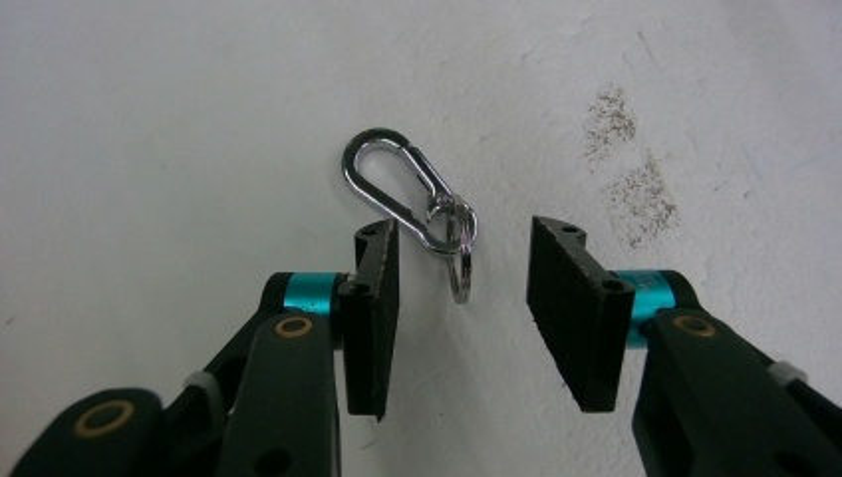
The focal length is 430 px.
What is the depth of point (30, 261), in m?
0.129
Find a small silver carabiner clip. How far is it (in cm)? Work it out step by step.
Location: (445, 203)
Edges: (355, 136), (470, 260)
Span in pixels = sqrt((470 - 355)**2 + (260 - 136)**2) = 169 px
Actual span ~ 5.3 cm
Depth = focal length * actual span / span in pixels = 430 * 5.3 / 169 = 13.5 cm
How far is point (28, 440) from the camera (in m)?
0.122
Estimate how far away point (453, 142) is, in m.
0.142
